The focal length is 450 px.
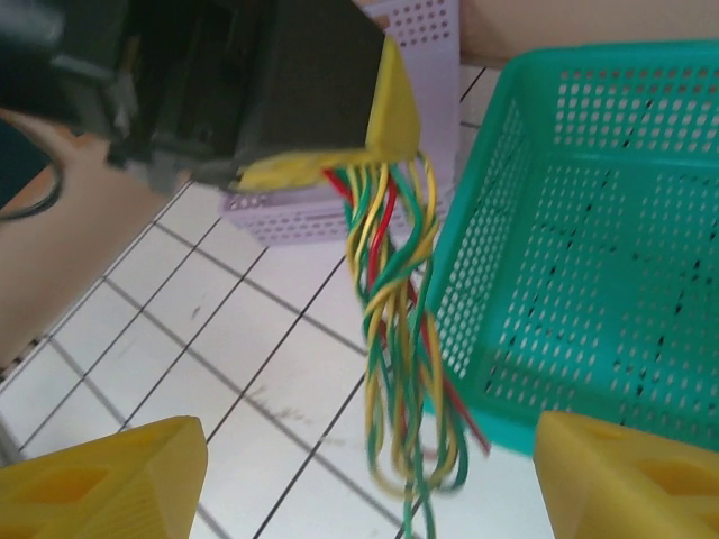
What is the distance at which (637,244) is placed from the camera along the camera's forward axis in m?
0.397

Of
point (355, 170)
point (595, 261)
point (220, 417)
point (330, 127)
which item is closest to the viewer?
point (330, 127)

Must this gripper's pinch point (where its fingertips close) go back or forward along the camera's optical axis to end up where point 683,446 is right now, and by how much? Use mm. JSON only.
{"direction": "back", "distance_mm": 21}

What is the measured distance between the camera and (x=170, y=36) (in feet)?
0.340

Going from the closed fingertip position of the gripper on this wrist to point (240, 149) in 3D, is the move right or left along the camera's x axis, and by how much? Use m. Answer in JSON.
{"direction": "left", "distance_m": 0.033}

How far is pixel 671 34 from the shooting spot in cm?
45.2

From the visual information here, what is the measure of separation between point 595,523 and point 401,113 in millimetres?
117

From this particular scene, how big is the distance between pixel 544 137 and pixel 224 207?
0.344 meters

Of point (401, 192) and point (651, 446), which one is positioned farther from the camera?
point (401, 192)

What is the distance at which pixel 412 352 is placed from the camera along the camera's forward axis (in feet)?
0.501

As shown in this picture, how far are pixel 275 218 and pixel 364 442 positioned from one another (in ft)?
0.784

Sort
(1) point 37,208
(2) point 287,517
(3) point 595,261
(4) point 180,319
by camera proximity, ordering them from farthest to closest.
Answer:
(1) point 37,208, (4) point 180,319, (3) point 595,261, (2) point 287,517

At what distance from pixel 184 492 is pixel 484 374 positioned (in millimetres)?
330

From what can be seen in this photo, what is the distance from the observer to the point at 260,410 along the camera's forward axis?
0.432 meters

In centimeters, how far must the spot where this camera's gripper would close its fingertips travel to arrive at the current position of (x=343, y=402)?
32.8

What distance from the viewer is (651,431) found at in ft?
1.059

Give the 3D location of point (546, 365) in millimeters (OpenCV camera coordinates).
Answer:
(156, 76, 368)

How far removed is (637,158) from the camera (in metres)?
0.435

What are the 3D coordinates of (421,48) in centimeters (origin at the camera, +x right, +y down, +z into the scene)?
(8.7, -31.2, 61.1)

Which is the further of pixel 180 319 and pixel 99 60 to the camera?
pixel 180 319

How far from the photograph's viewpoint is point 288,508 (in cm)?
37.8

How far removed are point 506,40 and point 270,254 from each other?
1.336ft

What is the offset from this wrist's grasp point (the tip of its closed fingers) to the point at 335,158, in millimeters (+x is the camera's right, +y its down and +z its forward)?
(-9, -69, 42)

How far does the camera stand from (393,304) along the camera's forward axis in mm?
152

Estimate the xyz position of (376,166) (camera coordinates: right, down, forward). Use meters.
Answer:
(0.006, -0.037, 0.154)

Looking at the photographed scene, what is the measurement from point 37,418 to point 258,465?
12.00 inches

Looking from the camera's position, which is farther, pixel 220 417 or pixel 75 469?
pixel 220 417
